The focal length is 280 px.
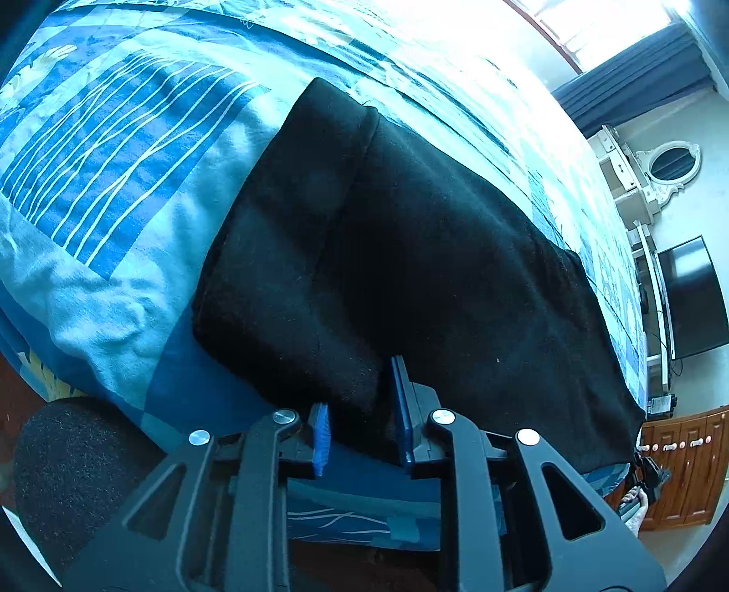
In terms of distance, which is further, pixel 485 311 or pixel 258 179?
pixel 485 311

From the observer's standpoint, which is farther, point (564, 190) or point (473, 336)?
point (564, 190)

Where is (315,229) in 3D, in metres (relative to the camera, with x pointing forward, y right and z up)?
(0.111, -0.020, 0.026)

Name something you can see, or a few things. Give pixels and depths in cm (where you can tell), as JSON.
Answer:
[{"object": "black pants", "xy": [410, 254], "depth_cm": 12.3}, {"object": "patterned bedspread", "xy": [114, 181]}]

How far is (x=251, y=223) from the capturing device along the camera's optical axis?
0.100m

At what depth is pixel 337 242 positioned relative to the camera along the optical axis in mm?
115

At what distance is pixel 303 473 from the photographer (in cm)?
6.4

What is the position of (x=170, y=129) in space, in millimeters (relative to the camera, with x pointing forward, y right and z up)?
(111, -112, 95)

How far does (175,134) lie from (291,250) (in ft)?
0.353

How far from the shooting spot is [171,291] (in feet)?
0.320

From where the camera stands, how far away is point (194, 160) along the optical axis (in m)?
0.115

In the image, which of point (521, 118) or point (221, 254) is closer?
point (221, 254)

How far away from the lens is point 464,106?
27.3 centimetres

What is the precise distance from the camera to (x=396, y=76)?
8.88 inches

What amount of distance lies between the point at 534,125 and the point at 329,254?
616mm

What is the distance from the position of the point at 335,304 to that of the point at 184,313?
63mm

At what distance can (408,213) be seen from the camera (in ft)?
0.409

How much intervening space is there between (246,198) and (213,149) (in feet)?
0.178
